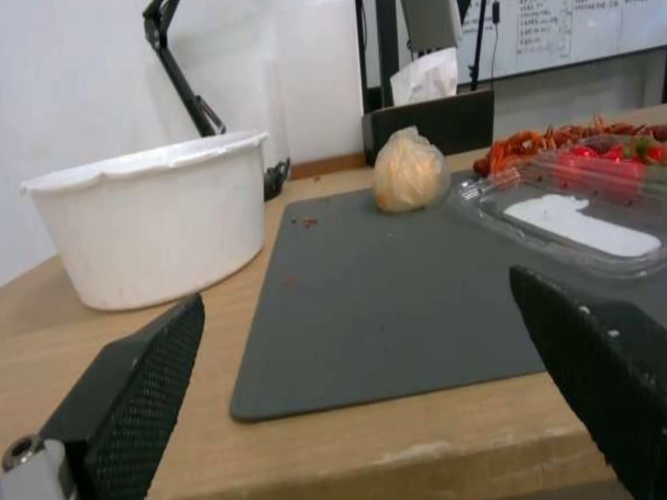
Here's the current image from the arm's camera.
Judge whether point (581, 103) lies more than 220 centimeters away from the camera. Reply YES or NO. YES
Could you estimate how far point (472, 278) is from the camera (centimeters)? 26.3 centimeters
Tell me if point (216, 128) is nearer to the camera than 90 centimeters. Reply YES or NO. YES
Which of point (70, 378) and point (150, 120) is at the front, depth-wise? point (70, 378)
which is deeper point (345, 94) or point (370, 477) point (345, 94)
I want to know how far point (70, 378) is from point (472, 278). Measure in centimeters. 28.4 centimeters
